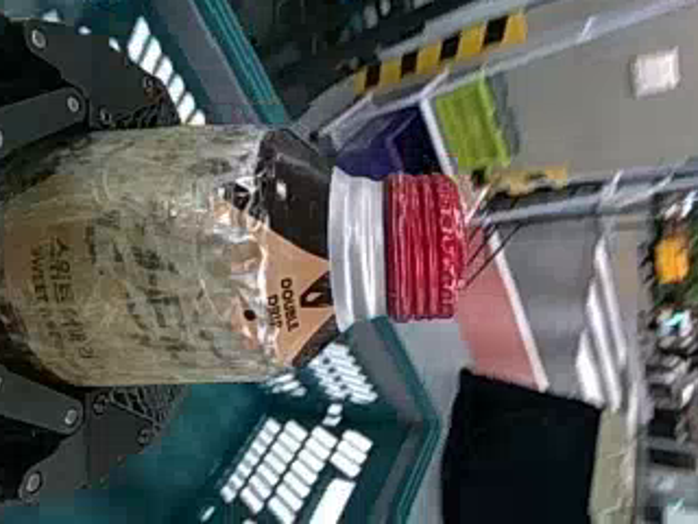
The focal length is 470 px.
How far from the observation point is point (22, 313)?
0.411 feet

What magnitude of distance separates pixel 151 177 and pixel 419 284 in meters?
0.073

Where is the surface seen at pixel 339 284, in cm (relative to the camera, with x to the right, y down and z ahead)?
(-0.2, 0.6, 12.2)

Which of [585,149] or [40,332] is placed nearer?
[40,332]

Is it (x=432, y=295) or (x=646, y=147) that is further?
(x=646, y=147)

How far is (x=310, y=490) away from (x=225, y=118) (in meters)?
0.346

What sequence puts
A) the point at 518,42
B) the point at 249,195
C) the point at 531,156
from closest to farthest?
1. the point at 249,195
2. the point at 518,42
3. the point at 531,156

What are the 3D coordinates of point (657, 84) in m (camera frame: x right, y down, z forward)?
(1.092, -0.630, 1.623)

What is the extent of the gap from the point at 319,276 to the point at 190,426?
0.474 meters

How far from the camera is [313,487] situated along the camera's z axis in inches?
17.86

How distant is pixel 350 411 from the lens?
19.97 inches

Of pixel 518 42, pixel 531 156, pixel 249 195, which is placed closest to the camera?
pixel 249 195

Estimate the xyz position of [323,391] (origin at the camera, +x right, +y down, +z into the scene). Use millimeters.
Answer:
(-27, 140, 511)

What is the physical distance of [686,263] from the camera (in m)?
4.151

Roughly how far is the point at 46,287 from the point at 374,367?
1.115 ft

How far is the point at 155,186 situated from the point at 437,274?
74mm

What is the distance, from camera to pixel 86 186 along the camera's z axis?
0.122 m

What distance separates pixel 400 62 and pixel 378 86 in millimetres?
139

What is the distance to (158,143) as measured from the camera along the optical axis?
0.420 feet

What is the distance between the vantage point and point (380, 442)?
0.460 meters

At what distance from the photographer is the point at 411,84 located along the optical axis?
6.553ft

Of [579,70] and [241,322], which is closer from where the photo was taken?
[241,322]

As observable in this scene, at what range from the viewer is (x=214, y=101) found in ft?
1.040
